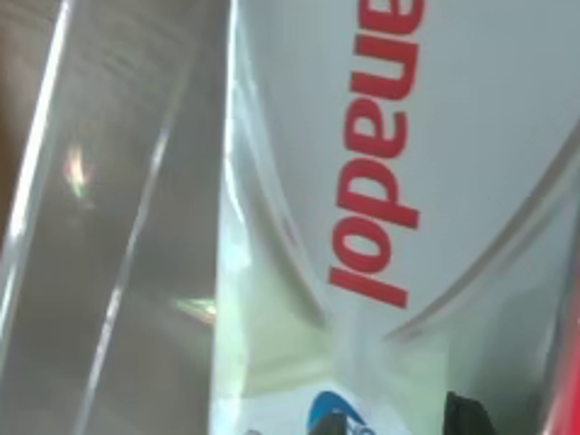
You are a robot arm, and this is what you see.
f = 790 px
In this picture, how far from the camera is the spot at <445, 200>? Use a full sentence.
From the lens, the spot at <445, 200> is about 9.3 cm away.
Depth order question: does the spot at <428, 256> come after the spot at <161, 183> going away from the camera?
No.
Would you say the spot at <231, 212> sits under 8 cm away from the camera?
No.
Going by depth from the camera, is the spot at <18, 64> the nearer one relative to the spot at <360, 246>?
No.
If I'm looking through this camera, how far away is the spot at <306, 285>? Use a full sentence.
From the viewpoint of this photo, the spot at <306, 285> is 10.6 cm away.
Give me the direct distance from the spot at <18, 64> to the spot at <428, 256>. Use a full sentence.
The estimated distance from the spot at <428, 256> to the spot at <18, 64> is 24.4 cm.
